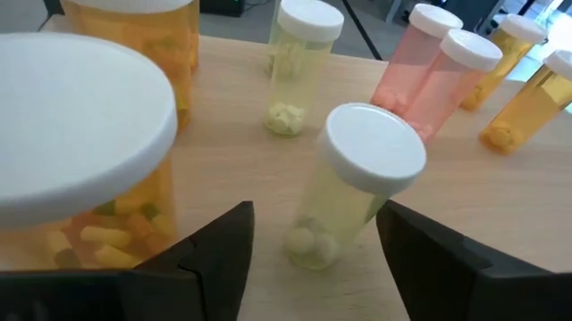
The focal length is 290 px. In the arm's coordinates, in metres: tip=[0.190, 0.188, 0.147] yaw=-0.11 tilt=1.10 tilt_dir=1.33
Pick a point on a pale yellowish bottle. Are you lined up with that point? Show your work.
Pale yellowish bottle: at (344, 201)
Spot straight below the gripper: (315, 213)
Error right in the image ≈ -0.003 m
Error up in the image ≈ -0.016 m (measured in the arm's xy plane; from this camera angle, the point appears above the landing spot)
Image right, in the arm's axes = (cos(yaw), sin(yaw)) = (cos(-0.11), sin(-0.11)) = (0.994, -0.110)
Image up, in the arm's axes = (-sin(yaw), cos(yaw)) = (0.110, 0.994)
Move = error right × image right + error up × image up = -0.003 × (0.994, -0.110) + (-0.016) × (0.110, 0.994) = (-0.005, -0.016) m
Target = tip + move = (0.190, 0.188) + (-0.005, -0.016) = (0.185, 0.172) m
Length of the move = √((-0.005)² + (-0.016)²) = 0.017 m
Lined up (within 0.02 m)? 0.017 < 0.02, so yes
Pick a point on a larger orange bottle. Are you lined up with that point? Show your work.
Larger orange bottle: at (80, 169)
Spot straight below the gripper: (315, 213)
Error right in the image ≈ -0.055 m
Error up in the image ≈ -0.031 m (measured in the arm's xy plane; from this camera angle, the point appears above the landing spot)
Image right, in the arm's axes = (cos(yaw), sin(yaw)) = (cos(-0.11), sin(-0.11)) = (0.994, -0.110)
Image up, in the arm's axes = (-sin(yaw), cos(yaw)) = (0.110, 0.994)
Move = error right × image right + error up × image up = -0.055 × (0.994, -0.110) + (-0.031) × (0.110, 0.994) = (-0.058, -0.025) m
Target = tip + move = (0.190, 0.188) + (-0.058, -0.025) = (0.132, 0.163) m
Length of the move = √((-0.058)² + (-0.025)²) = 0.063 m
Lined up (within 0.02 m)? 0.063 ≥ 0.02, so no
